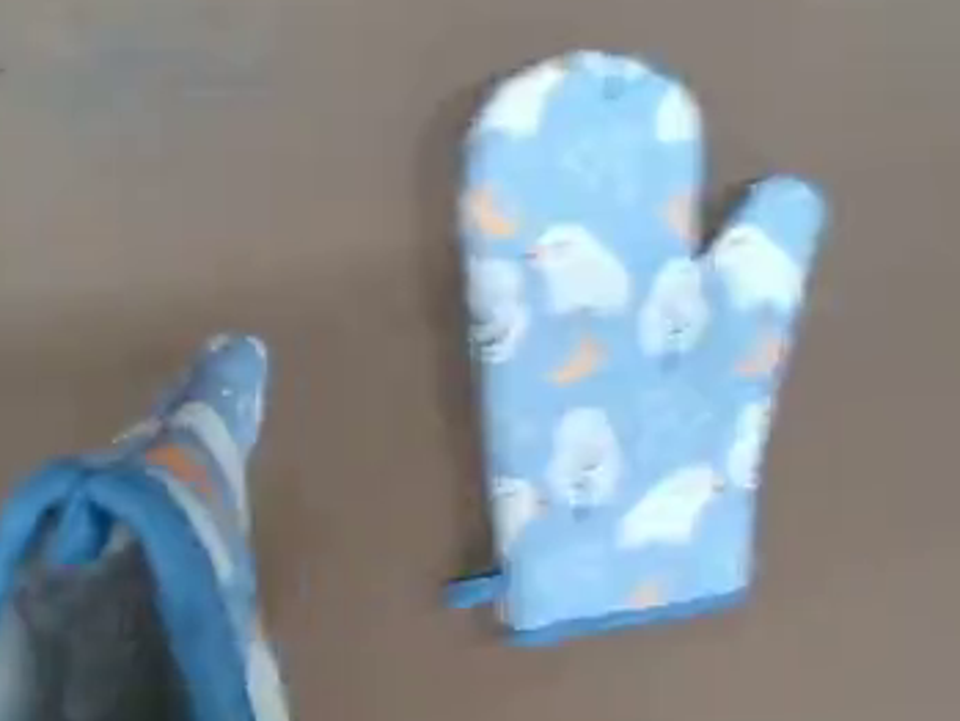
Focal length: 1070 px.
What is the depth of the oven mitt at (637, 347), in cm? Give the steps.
Real size ~ 25.3 cm
Endpoints: (632, 623), (644, 67)
Size in the image = sqrt((644 - 632)**2 + (623 - 67)**2) = 556 px
Distance = focal length * real size / size in the image = 1070 * 25.3 / 556 = 48.7 cm
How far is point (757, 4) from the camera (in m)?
0.460
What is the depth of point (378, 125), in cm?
44.0
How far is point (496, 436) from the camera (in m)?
0.480
